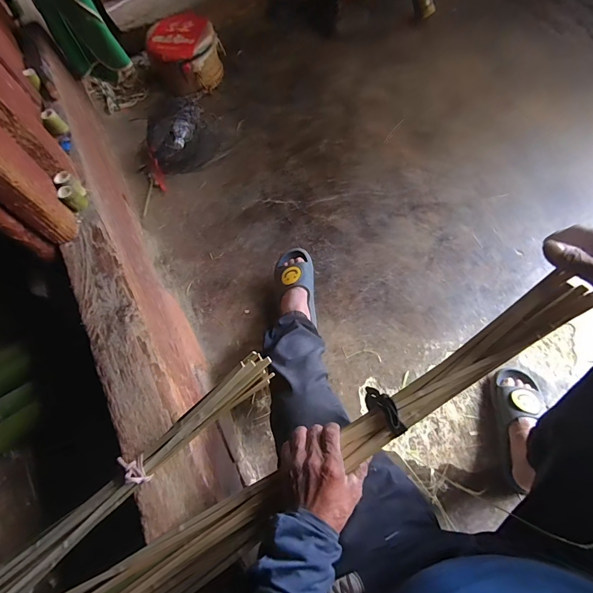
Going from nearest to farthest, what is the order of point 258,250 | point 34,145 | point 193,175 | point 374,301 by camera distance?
point 34,145
point 374,301
point 258,250
point 193,175

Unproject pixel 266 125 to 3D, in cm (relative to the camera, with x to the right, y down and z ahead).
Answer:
(-11.2, -63.2, 130.4)

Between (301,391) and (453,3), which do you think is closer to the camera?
(301,391)

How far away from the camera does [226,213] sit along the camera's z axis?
45.69 inches

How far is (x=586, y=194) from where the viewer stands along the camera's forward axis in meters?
1.169

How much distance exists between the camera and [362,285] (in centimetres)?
98.9

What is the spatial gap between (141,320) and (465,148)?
1.152m

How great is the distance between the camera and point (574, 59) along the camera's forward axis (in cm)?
143.7

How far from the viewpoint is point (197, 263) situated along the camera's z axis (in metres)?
1.071

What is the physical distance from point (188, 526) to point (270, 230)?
82.8 centimetres

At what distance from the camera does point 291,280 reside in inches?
35.93

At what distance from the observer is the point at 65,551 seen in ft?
1.776

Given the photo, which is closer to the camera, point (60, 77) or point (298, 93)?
point (60, 77)

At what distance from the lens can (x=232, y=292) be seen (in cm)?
101.7

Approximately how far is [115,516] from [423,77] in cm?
175.4

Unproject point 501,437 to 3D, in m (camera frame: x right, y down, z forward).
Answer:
(0.456, 0.314, 0.756)

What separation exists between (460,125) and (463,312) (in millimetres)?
741

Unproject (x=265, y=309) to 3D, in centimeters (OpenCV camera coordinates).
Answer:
(-8.6, 3.8, 96.6)

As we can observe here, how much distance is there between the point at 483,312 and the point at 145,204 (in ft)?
3.624

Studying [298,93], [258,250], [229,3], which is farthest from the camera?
[229,3]

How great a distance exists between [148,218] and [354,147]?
760mm

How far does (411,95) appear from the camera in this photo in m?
1.348
